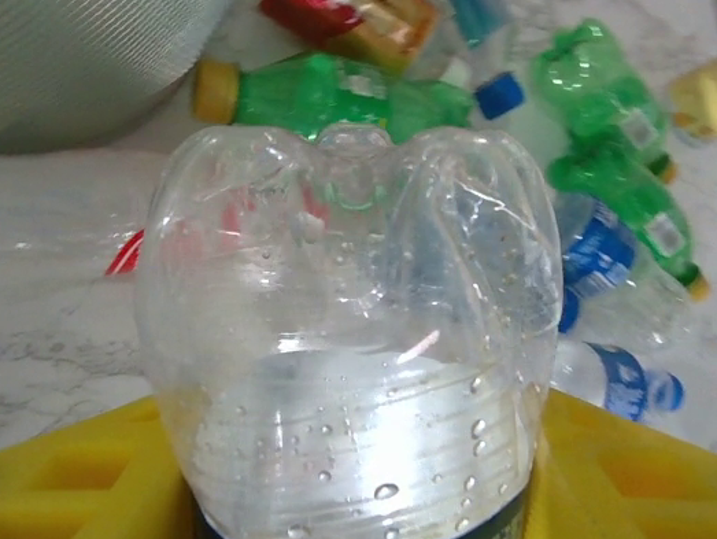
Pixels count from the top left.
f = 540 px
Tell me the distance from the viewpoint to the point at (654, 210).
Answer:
37.9 centimeters
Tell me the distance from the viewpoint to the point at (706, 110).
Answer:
48.8 centimeters
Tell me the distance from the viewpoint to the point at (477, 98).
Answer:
36.1 centimeters
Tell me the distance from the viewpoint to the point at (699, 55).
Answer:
56.8 centimeters
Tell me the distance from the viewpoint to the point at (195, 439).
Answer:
6.8 centimeters
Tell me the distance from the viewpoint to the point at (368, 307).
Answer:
7.3 centimeters
